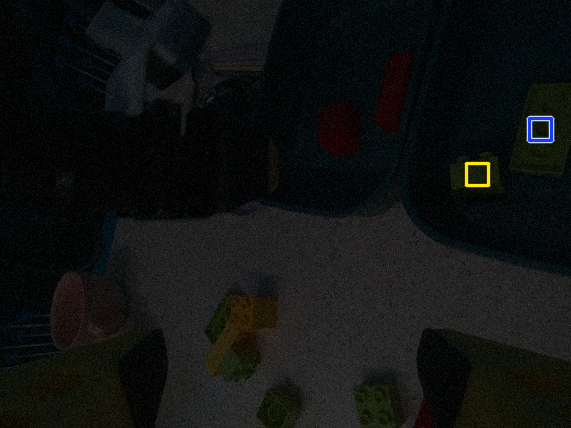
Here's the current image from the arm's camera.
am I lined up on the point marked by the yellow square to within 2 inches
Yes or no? no
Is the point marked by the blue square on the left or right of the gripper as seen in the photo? right
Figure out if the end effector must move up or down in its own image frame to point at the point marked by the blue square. up
